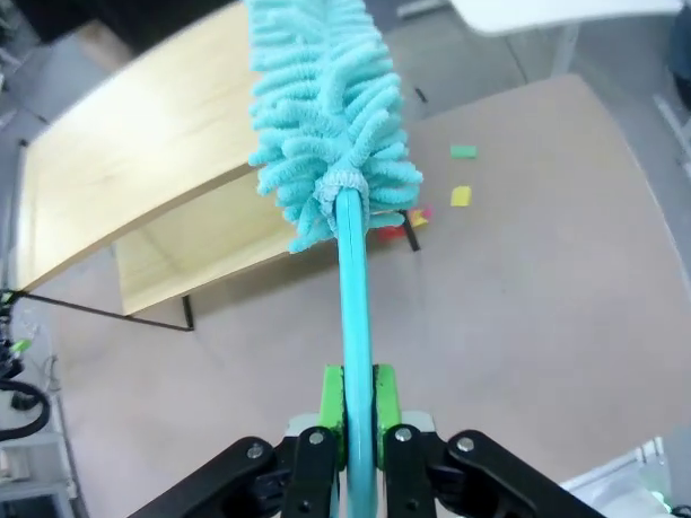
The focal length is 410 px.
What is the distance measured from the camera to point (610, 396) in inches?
17.39

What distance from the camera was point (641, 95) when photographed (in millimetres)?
1237

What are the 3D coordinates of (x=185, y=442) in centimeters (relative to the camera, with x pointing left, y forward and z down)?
(28.1, 64.3, 32.6)

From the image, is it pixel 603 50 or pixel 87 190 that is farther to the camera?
pixel 603 50

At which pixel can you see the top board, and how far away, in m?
(136, 160), 0.355 m

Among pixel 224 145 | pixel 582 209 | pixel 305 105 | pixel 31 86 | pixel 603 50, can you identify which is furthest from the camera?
pixel 31 86

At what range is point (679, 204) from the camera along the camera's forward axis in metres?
1.104

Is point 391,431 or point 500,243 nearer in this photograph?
point 391,431

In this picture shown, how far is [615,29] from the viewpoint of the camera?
1.333 metres

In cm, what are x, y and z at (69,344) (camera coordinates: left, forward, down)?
(65.7, 81.6, 20.1)

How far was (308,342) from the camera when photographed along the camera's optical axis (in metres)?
0.612

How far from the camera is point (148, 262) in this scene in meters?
0.554

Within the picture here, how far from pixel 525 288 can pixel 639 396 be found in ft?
0.737

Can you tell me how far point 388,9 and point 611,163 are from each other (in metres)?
1.460

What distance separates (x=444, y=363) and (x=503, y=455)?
463mm

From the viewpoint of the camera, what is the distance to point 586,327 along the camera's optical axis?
18.78 inches

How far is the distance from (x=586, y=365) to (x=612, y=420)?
86mm

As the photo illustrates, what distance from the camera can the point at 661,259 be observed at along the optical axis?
455mm
